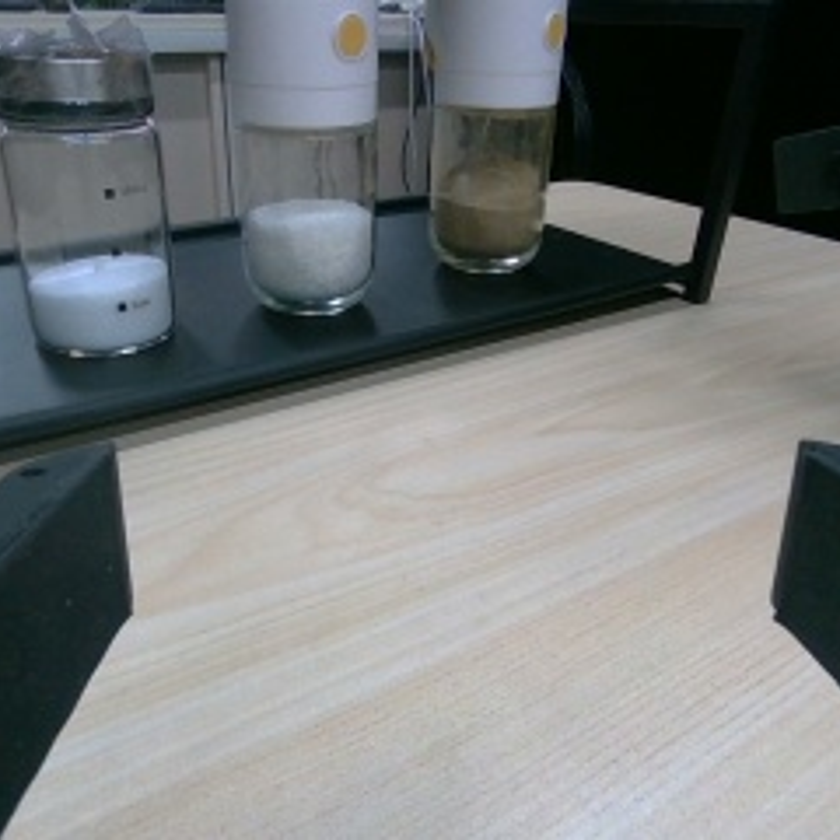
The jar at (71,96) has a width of 54 mm.
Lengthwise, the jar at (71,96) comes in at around 107 mm.
